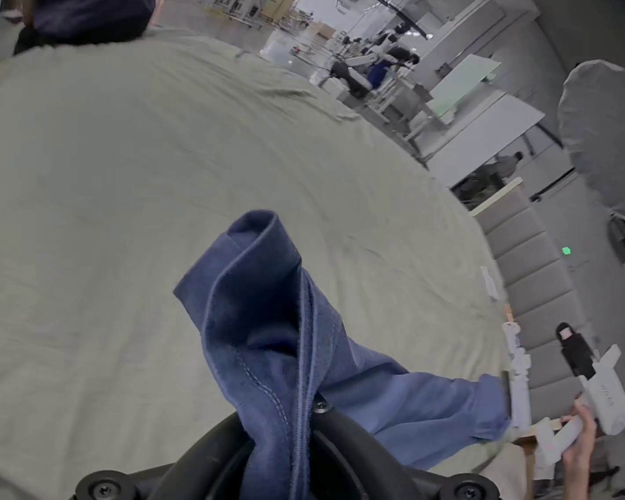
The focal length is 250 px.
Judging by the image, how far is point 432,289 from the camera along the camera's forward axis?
49.5 cm

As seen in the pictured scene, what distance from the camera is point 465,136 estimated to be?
2.832 metres

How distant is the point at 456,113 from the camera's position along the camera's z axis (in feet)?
10.422

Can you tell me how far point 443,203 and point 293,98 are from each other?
2.293 ft

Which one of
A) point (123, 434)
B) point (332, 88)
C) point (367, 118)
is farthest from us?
point (367, 118)

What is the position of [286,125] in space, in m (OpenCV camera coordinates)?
(-0.050, -0.271, 0.499)

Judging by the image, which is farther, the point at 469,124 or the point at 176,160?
the point at 469,124

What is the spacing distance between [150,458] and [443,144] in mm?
4115

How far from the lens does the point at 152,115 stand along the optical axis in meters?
0.302

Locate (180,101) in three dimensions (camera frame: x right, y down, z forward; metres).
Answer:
(-0.222, -0.271, 0.354)

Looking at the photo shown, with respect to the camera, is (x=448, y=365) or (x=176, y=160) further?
(x=448, y=365)

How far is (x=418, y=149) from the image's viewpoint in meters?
3.769

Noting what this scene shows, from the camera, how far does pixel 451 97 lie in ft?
10.100

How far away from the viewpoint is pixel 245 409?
0.073 m

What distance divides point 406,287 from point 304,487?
16.08 inches

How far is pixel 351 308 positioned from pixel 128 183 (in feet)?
1.027

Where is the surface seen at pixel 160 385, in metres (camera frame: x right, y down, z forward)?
(-0.118, 0.103, 0.150)

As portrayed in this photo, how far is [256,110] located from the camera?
0.471m

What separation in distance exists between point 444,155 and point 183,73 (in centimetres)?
355.7

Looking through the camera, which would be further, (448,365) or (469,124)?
(469,124)

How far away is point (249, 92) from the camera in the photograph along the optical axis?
50.7cm

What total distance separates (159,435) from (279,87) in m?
0.782

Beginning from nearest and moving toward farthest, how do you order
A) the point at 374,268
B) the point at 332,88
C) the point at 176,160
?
the point at 176,160 < the point at 374,268 < the point at 332,88
